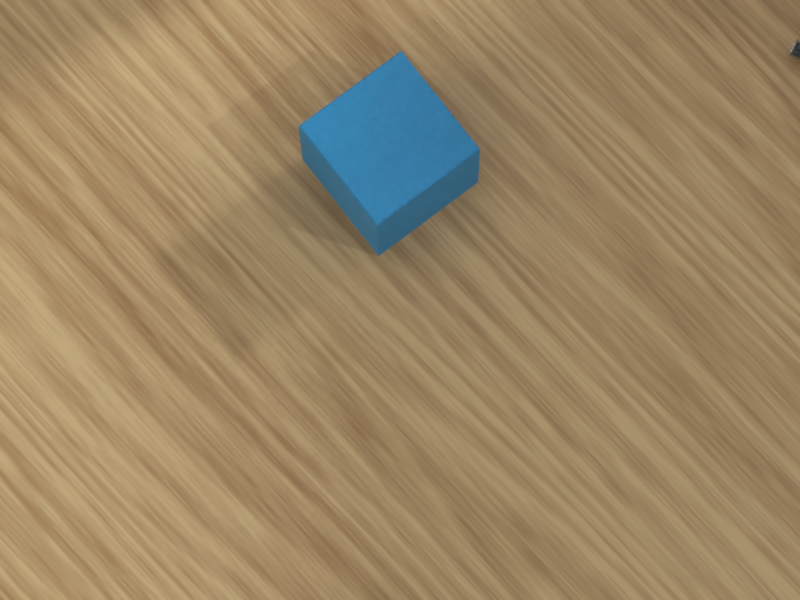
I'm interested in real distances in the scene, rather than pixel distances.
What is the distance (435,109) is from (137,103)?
0.261 ft

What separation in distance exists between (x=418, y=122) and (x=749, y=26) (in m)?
0.093

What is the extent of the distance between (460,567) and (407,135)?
10.3 cm

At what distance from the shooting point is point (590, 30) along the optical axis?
0.843 meters

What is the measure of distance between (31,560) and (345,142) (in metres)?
0.124

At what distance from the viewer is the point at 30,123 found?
2.752 ft

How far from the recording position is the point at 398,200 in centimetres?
80.2

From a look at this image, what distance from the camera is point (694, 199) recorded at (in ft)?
2.734

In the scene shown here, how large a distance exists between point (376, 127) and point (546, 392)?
0.076m

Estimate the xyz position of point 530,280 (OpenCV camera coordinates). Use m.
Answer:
(0.032, -0.005, 0.829)

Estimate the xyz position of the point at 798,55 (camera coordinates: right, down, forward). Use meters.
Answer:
(0.097, -0.060, 0.836)

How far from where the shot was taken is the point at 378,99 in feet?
2.650

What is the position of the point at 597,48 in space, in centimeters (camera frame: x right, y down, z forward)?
(4.8, -6.2, 84.2)

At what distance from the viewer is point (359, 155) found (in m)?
0.805

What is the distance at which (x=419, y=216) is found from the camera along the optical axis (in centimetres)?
82.3

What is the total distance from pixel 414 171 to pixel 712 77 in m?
0.085

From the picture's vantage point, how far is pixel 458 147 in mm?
805

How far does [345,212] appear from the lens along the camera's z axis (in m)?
0.831
